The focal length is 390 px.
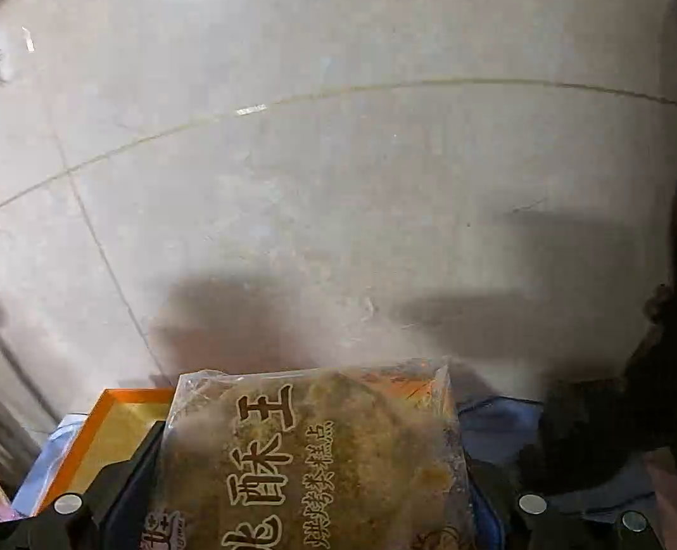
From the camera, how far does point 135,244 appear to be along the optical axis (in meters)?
0.331

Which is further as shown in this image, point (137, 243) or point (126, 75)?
point (137, 243)

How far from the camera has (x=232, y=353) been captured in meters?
0.384

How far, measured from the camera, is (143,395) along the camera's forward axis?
0.339 meters

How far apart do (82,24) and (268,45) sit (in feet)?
0.562

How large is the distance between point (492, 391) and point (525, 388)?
3.8 cm

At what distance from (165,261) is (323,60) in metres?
0.224

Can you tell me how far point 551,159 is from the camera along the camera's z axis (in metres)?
0.268

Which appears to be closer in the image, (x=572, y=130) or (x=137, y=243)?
(x=572, y=130)

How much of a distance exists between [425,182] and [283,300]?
16.2cm

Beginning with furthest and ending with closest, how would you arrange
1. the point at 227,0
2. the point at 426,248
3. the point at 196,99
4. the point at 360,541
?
the point at 426,248 > the point at 196,99 > the point at 227,0 > the point at 360,541

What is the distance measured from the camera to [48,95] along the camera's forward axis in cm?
25.8

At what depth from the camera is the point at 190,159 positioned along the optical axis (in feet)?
0.958

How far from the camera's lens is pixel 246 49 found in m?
0.248

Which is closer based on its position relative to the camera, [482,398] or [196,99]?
[196,99]

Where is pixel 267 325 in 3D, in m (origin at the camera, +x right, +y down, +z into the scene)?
(-0.067, 0.047, 0.363)

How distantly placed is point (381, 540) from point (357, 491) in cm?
1.3

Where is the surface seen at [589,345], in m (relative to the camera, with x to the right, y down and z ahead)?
(0.263, 0.063, 0.340)

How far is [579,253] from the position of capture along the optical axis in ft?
0.983

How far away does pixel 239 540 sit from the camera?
0.239ft

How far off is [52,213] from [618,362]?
2.051ft

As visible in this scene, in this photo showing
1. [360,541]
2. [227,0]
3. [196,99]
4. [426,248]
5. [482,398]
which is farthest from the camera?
[482,398]

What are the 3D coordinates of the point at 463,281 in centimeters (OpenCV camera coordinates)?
(10.8, 0.4, 32.5)
